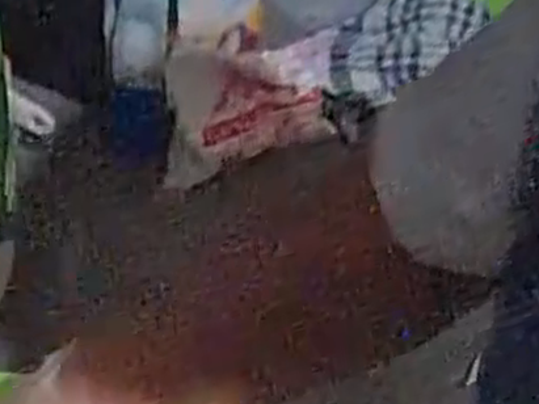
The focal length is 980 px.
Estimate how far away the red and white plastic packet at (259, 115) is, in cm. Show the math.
Opposite edges: (168, 108), (327, 108)
True span ≈ 12.4 cm
Apparent span = 327 - 168 = 159 px
Distance from the camera = focal length · true span / apparent span = 980 · 12.4 / 159 = 76.4 cm
